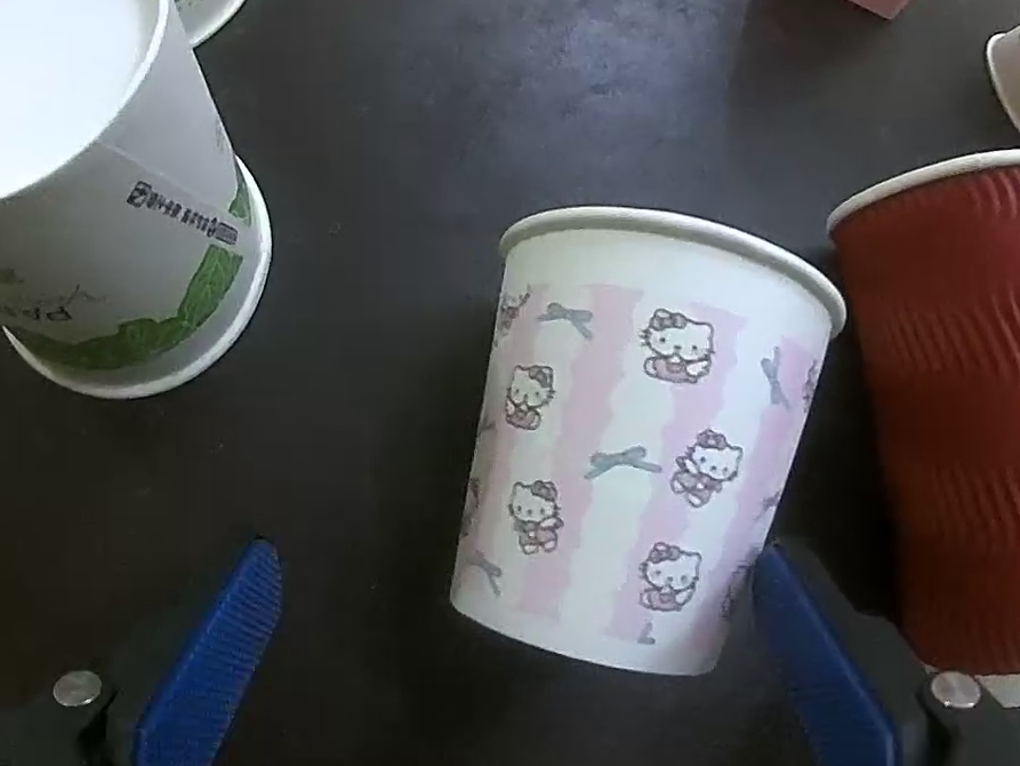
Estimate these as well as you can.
Prompt: quick one: does the red ribbed cup seen at x=981, y=281 move right or left to get to the white printed cup seen at x=658, y=349?
Response: Left.

Prompt: I'm curious, is the white printed cup seen at x=658, y=349 narrower than 2.7 centimeters? (Y/N)
Response: N.

